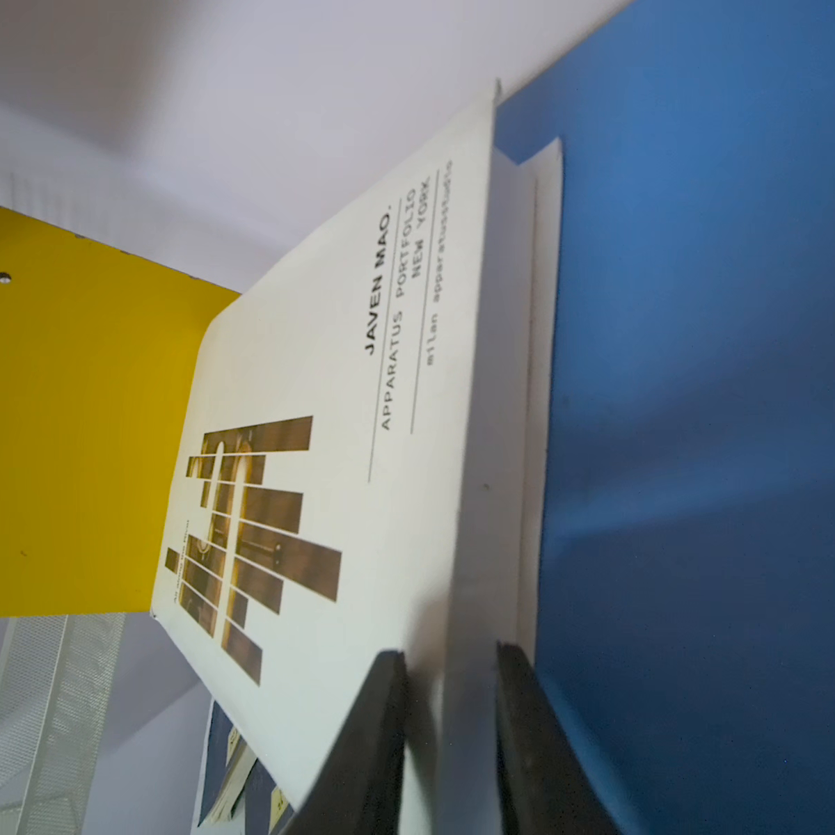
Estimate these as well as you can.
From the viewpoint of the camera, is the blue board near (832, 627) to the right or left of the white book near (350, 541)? Right
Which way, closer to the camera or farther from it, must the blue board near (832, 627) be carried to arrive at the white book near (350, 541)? Farther
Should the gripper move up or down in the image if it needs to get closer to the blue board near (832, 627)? Up
